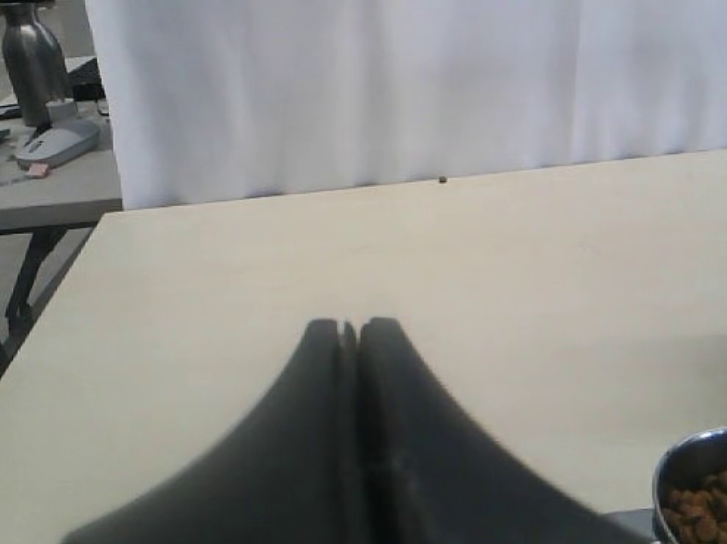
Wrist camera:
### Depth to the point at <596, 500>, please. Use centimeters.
35.9 centimeters

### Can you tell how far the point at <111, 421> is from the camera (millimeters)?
440 millimeters

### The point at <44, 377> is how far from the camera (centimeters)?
48.4 centimeters

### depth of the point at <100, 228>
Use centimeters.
66.7 centimeters

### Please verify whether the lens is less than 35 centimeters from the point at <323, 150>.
no

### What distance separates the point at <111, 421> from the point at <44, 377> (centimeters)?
7.6 centimeters

